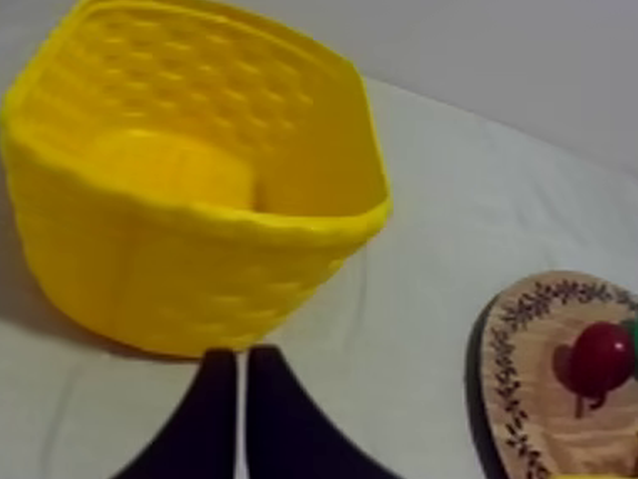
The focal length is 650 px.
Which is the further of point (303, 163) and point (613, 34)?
point (613, 34)

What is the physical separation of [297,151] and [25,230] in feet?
0.72

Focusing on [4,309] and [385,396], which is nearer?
[4,309]

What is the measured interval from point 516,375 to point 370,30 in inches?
17.52

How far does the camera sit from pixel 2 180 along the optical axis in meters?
0.41

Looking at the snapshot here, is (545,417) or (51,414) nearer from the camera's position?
(51,414)

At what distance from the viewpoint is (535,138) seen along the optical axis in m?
0.81

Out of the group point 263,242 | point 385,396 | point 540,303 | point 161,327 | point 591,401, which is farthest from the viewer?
point 540,303

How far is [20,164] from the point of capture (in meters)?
0.26

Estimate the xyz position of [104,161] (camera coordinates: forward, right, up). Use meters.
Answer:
(0.441, -0.151, 0.056)

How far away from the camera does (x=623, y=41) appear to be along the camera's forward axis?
2.411ft

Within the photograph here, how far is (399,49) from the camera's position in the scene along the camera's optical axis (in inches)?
28.78

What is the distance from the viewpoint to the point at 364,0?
2.272ft

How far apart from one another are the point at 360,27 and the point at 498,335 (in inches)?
16.30

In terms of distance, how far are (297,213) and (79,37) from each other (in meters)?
0.18

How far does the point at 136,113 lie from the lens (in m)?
0.47

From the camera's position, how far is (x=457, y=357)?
0.44 meters

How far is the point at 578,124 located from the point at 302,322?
0.57 meters

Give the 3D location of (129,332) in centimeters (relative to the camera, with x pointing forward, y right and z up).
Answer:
(32.4, -9.8, -4.8)

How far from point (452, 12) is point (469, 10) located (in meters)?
0.02

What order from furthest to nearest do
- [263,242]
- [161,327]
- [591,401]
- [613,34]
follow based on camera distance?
[613,34], [591,401], [161,327], [263,242]

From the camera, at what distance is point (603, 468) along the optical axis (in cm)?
40.1

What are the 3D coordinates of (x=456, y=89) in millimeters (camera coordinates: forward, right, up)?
(766, 170, 182)
